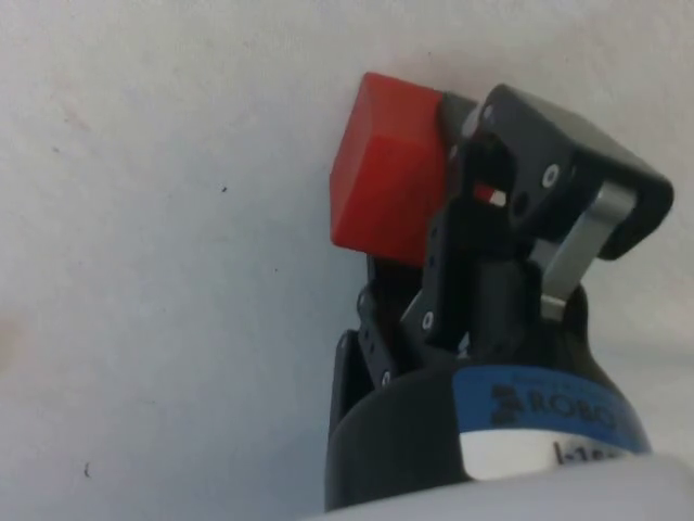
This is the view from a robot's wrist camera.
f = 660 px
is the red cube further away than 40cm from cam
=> no
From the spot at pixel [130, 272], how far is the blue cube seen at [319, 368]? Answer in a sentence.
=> I can't answer that: there isn't a blue cube in the photo.
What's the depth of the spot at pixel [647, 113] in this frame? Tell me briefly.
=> Looks like 27.0cm.
